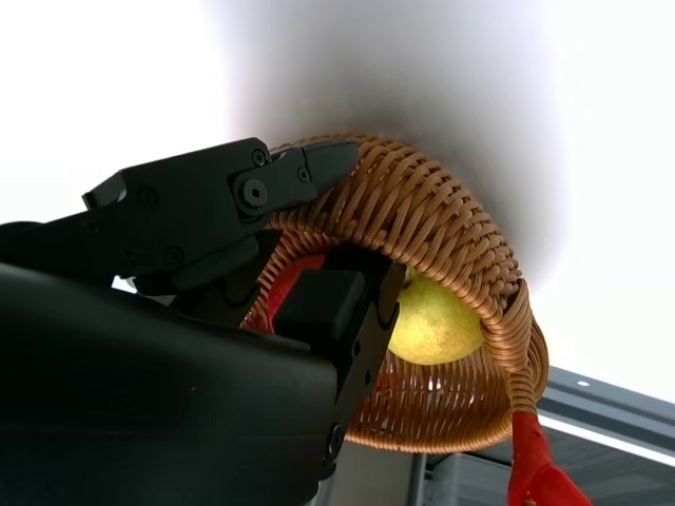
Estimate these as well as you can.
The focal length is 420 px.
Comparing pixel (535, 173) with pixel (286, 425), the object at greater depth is pixel (535, 173).
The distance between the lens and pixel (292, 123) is 21.5 cm.
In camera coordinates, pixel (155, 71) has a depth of 21.0 cm.
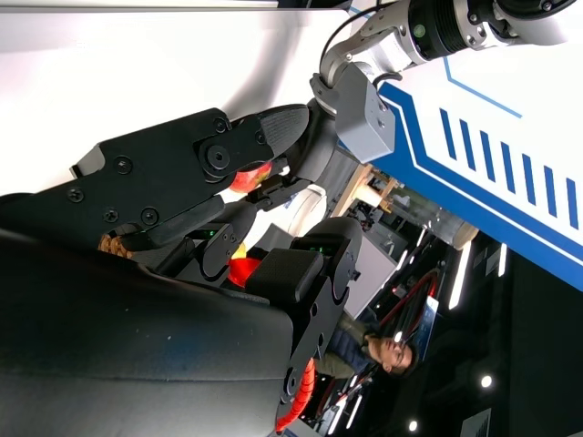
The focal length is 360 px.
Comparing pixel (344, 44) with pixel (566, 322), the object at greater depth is pixel (566, 322).
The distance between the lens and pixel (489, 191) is 114.3 cm.
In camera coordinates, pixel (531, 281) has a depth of 414.0 cm.
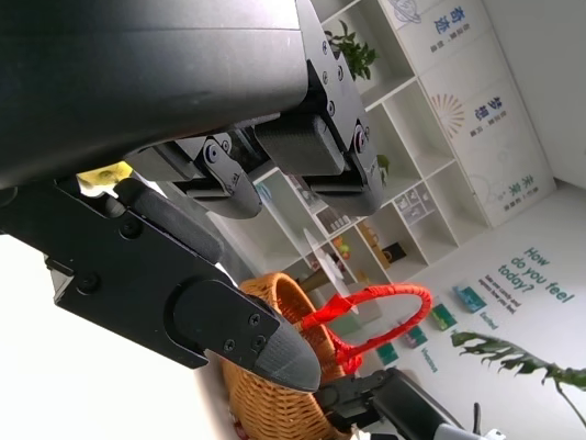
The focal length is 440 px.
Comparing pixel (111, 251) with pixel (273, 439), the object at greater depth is pixel (273, 439).
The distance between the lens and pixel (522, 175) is 388.6 cm.
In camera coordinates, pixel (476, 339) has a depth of 217.7 cm.
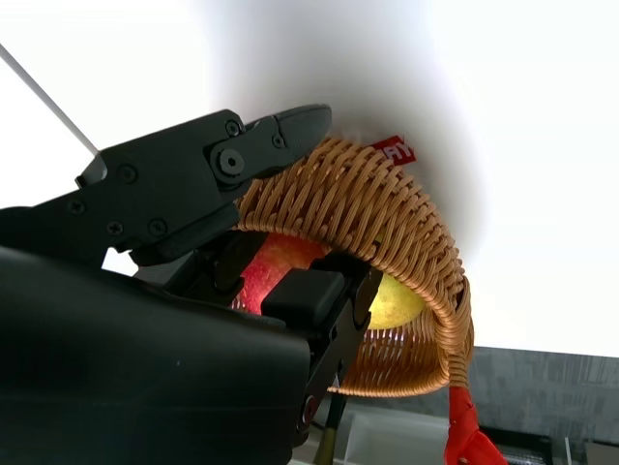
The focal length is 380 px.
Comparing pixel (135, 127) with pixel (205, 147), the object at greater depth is pixel (135, 127).
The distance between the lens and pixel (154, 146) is 7.6 cm.
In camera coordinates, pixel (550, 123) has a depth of 18.5 cm.
